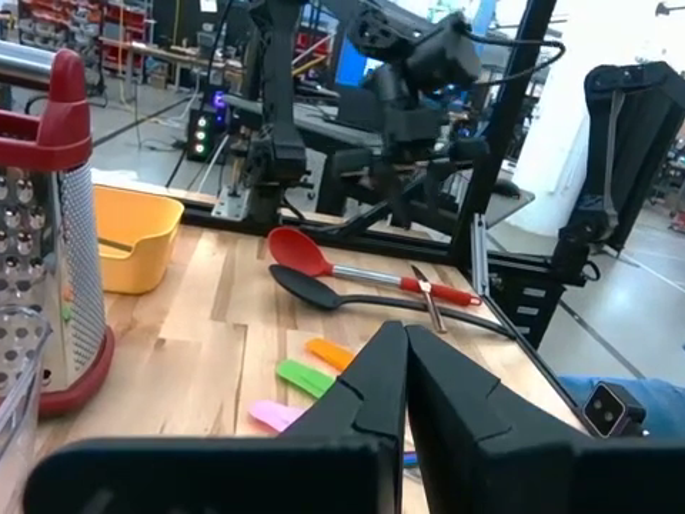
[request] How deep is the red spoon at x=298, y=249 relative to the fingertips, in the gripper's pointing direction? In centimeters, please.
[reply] 42.0 cm
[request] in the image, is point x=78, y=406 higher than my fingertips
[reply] no
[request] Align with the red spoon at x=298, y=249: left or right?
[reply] left
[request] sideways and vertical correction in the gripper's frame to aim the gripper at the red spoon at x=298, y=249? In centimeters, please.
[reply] left by 8.6 cm, down by 11.7 cm
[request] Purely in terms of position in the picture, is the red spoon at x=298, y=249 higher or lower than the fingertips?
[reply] higher
